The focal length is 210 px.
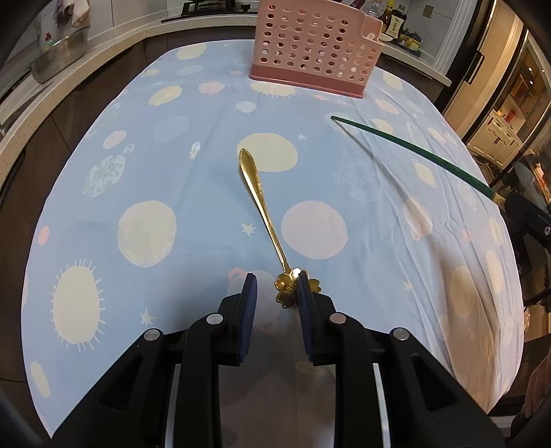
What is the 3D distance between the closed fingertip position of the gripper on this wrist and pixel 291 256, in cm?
1.9

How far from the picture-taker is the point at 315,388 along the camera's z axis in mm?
98

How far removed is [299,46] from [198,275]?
0.295 meters

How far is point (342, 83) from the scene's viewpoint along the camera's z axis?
261mm

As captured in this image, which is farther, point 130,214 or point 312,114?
point 312,114

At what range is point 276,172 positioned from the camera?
0.561 ft

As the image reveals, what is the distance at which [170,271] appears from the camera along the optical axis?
0.121m

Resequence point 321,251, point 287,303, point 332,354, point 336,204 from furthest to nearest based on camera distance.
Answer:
point 336,204 → point 321,251 → point 287,303 → point 332,354

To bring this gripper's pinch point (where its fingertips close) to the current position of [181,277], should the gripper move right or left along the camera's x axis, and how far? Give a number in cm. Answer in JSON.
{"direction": "left", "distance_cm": 5.9}

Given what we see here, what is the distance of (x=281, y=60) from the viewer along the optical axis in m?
0.232

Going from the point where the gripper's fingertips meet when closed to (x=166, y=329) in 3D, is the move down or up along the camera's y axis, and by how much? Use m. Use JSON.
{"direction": "down", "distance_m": 0.029}

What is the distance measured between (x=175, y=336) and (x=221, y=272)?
0.058 m

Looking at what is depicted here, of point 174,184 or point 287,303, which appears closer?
point 287,303

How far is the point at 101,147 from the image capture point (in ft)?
0.536

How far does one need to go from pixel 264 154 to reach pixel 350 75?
8.58 inches

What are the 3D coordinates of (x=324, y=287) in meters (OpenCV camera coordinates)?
(0.031, 0.042, 0.131)

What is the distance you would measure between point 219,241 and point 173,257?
1.32 inches

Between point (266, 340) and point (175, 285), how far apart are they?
6.4 cm

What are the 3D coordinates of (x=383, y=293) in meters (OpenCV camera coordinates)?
(0.078, 0.050, 0.133)

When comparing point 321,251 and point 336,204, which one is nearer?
point 321,251

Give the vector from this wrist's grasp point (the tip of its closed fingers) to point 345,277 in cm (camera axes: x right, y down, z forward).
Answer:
(4.8, 0.2, 0.5)

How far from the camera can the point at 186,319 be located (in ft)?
0.358

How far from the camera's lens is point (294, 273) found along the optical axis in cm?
12.8

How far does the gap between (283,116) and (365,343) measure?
222mm

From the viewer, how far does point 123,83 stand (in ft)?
1.411

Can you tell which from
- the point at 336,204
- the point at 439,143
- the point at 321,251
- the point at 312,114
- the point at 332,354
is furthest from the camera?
the point at 439,143

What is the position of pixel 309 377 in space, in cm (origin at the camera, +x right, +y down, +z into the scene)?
(2.0, 9.2, 10.2)
